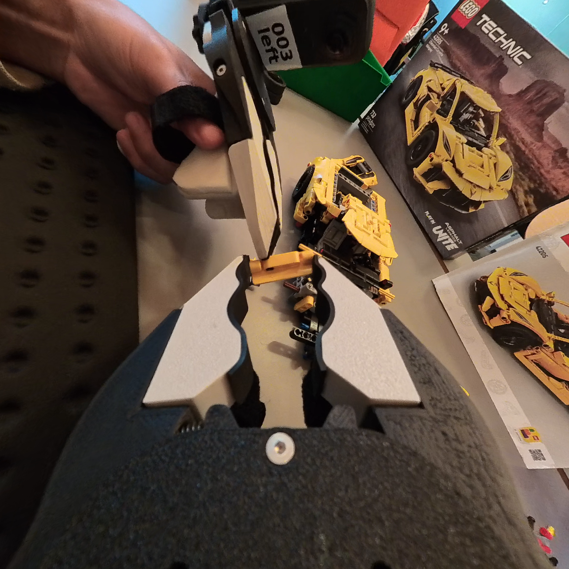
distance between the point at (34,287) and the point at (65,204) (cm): 5.9
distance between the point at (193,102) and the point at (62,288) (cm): 12.5
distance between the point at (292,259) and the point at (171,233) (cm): 11.8
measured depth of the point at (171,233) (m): 0.202
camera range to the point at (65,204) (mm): 151
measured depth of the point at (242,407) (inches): 6.6
